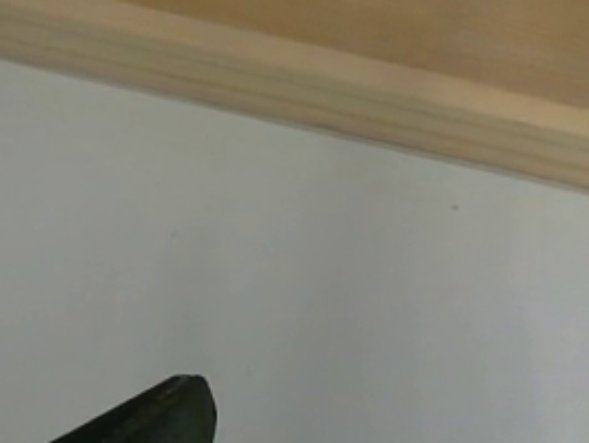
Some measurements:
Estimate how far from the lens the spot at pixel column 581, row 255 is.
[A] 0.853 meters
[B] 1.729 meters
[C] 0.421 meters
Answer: [C] 0.421 meters
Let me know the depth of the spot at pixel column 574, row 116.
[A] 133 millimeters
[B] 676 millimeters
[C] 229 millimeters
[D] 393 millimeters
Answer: [D] 393 millimeters
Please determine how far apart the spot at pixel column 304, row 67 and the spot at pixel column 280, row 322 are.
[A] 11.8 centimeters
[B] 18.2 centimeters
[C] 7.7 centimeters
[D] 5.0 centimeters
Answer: [A] 11.8 centimeters
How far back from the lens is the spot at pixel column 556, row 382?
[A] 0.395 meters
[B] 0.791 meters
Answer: [A] 0.395 meters
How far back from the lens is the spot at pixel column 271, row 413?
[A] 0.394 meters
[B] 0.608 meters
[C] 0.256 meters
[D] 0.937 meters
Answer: [A] 0.394 meters
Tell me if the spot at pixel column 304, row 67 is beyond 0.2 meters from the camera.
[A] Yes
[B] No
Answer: [A] Yes
